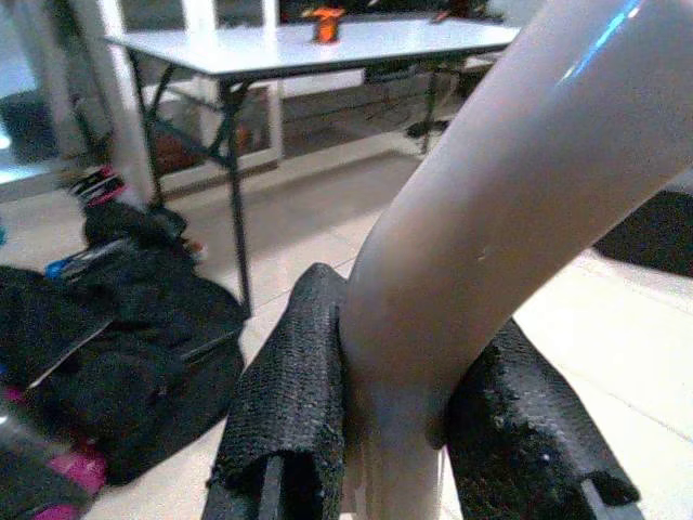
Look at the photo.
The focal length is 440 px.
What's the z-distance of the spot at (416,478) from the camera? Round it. 3 inches
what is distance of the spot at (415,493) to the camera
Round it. 3 inches
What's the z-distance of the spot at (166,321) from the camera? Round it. 35 inches
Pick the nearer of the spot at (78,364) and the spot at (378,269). the spot at (378,269)
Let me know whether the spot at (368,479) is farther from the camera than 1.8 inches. yes
